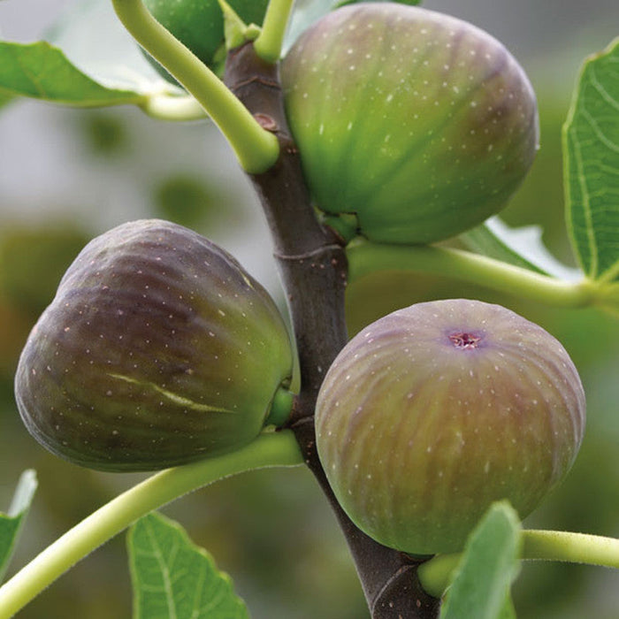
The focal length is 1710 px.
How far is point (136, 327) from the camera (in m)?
0.280
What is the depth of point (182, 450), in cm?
28.7
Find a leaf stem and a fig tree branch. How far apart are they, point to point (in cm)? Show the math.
Leaf stem: at (469, 271), depth: about 32.2 cm
Fig tree branch: at (317, 322), depth: about 30.1 cm
Gap across the image: about 3.0 cm
Depth gap = 32.2 - 30.1 = 2.1 cm
Distance = sqrt(gap across the image^2 + depth gap^2) = sqrt(3.0^2 + 2.1^2) = 3.7 cm
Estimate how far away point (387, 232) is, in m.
0.315
